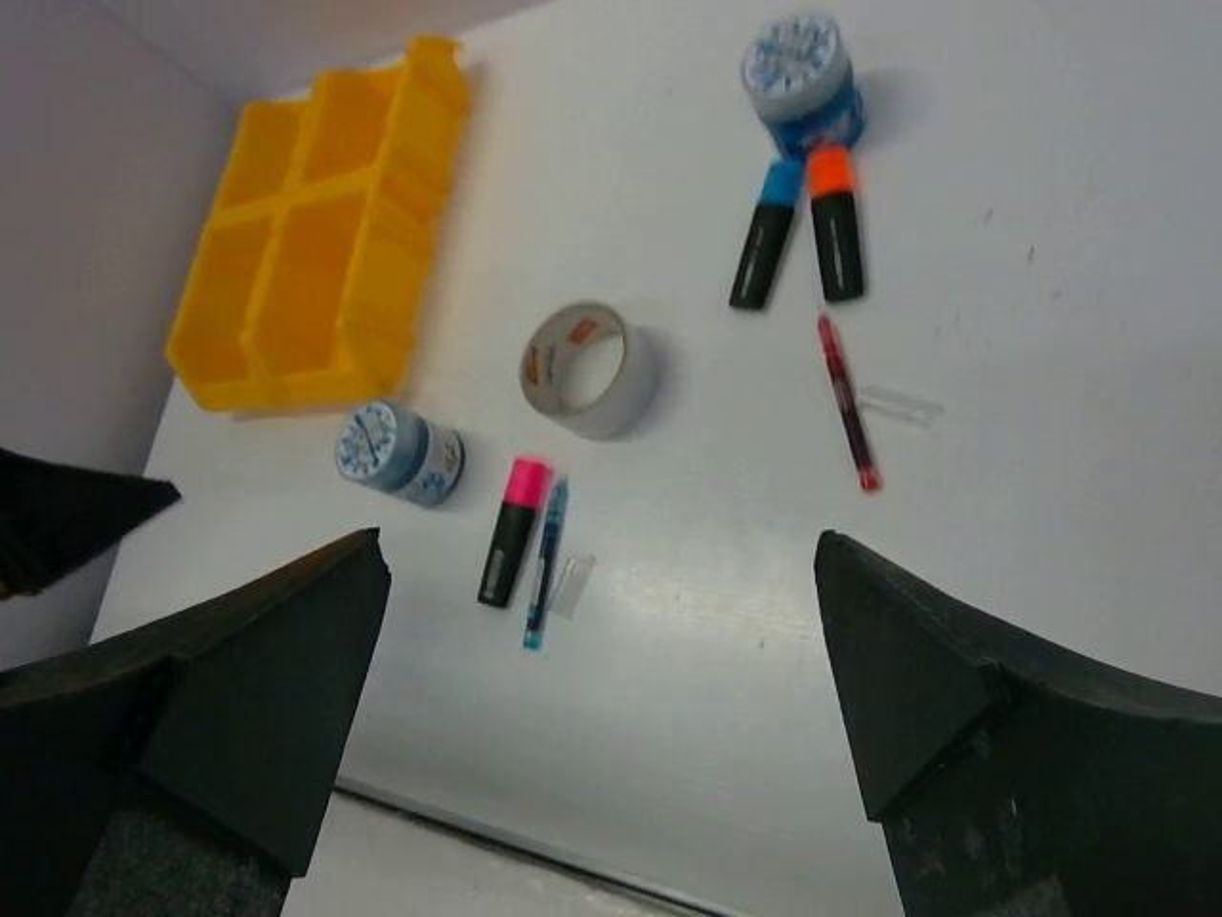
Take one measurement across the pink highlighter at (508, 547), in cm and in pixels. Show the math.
True size ≈ 10.3 cm
Edges: (491, 604), (536, 459)
Size in pixels = √((536 − 491)² + (604 − 459)²) = 152 px
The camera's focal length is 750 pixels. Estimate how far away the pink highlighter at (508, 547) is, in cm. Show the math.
Distance from the camera = focal length × true size / size in pixels = 750 × 10.3 / 152 = 50.8 cm
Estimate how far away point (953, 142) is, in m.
0.460
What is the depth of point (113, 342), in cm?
80.5
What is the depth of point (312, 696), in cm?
11.5
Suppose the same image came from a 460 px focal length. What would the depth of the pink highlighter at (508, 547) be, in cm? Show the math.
Distance from the camera = focal length × true size / size in pixels = 460 × 10.3 / 152 = 31.2 cm
